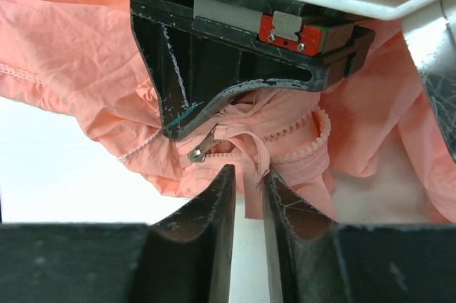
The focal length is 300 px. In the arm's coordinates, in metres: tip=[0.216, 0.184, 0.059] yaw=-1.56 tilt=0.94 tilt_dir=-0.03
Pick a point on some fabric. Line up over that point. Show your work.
Fabric: at (47, 54)
Spot straight below the gripper: (247, 169)
Error right in the picture ≈ -0.112 m
Error up in the picture ≈ 0.064 m
Picture right, in the arm's axes = (cos(yaw), sin(yaw)) = (cos(-1.56), sin(-1.56)) = (0.011, -1.000)
Picture up, in the arm's axes = (-sin(yaw), cos(yaw)) = (1.000, 0.011)
Move = error right * picture right + error up * picture up = -0.112 * (0.011, -1.000) + 0.064 * (1.000, 0.011) = (0.063, 0.113) m
Goal = tip + move = (0.216, 0.184) + (0.063, 0.113) = (0.279, 0.297) m
Length of the move = sqrt(0.063^2 + 0.113^2) = 0.129 m
Lined up to begin with (within 0.02 m)? 0.129 >= 0.02, so no
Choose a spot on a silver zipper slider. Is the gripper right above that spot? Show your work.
Silver zipper slider: at (196, 155)
Spot straight below the gripper: (247, 169)
Error right in the picture ≈ -0.028 m
Error up in the picture ≈ 0.007 m
Picture right, in the arm's axes = (cos(yaw), sin(yaw)) = (cos(-1.56), sin(-1.56)) = (0.011, -1.000)
Picture up, in the arm's axes = (-sin(yaw), cos(yaw)) = (1.000, 0.011)
Move = error right * picture right + error up * picture up = -0.028 * (0.011, -1.000) + 0.007 * (1.000, 0.011) = (0.007, 0.028) m
Goal = tip + move = (0.216, 0.184) + (0.007, 0.028) = (0.223, 0.212) m
Length of the move = sqrt(0.007^2 + 0.028^2) = 0.029 m
Lined up (within 0.02 m)? 0.029 >= 0.02, so no
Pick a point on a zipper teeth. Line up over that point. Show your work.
Zipper teeth: at (299, 155)
Spot straight below the gripper: (247, 169)
Error right in the picture ≈ 0.025 m
Error up in the picture ≈ 0.008 m
Picture right, in the arm's axes = (cos(yaw), sin(yaw)) = (cos(-1.56), sin(-1.56)) = (0.011, -1.000)
Picture up, in the arm's axes = (-sin(yaw), cos(yaw)) = (1.000, 0.011)
Move = error right * picture right + error up * picture up = 0.025 * (0.011, -1.000) + 0.008 * (1.000, 0.011) = (0.008, -0.025) m
Goal = tip + move = (0.216, 0.184) + (0.008, -0.025) = (0.224, 0.159) m
Length of the move = sqrt(0.008^2 + (-0.025)^2) = 0.026 m
Lined up to begin with (within 0.02 m)? 0.026 >= 0.02, so no
